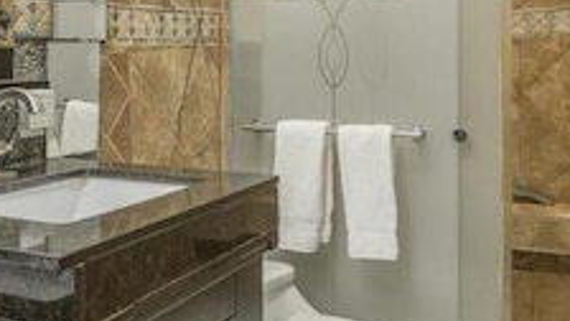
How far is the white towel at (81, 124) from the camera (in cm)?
188.3
